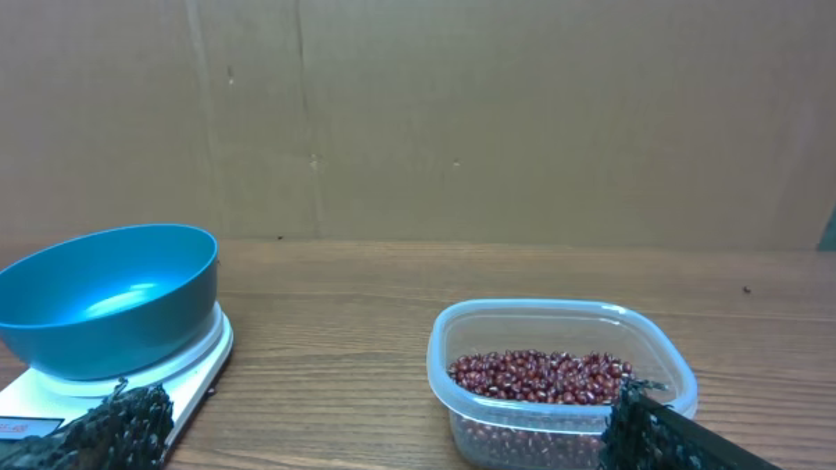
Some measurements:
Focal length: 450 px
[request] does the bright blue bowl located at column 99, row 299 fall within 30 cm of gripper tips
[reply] No.
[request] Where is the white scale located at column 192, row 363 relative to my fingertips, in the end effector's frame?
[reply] Left by 16.2 cm; down by 16.3 cm; forward by 21.5 cm.
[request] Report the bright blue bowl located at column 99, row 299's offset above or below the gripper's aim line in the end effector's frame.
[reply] Down by 14.4 cm.
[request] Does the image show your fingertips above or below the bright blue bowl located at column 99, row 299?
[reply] Below.
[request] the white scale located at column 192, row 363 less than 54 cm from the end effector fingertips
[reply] Yes.
